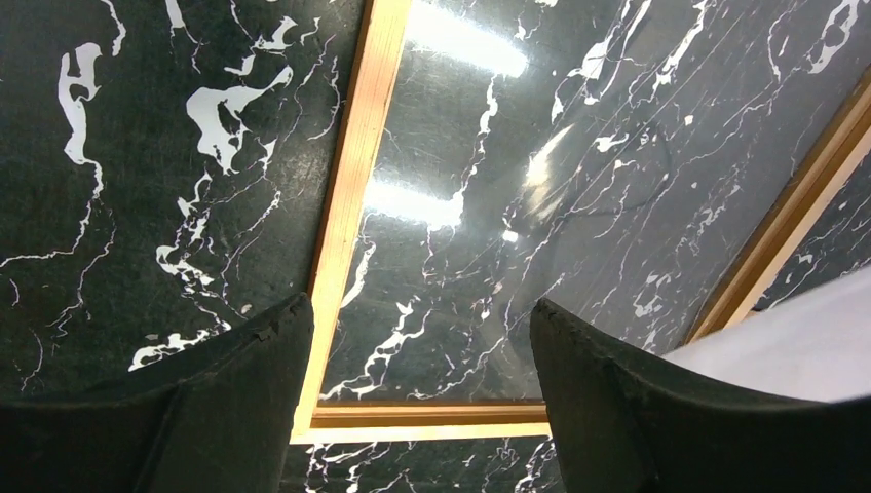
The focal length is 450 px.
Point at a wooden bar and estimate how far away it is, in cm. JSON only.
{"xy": [352, 143], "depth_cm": 20.6}
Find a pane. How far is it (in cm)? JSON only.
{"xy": [603, 128], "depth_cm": 25.1}
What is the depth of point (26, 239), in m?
0.203
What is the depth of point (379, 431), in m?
0.307
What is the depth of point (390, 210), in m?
0.243
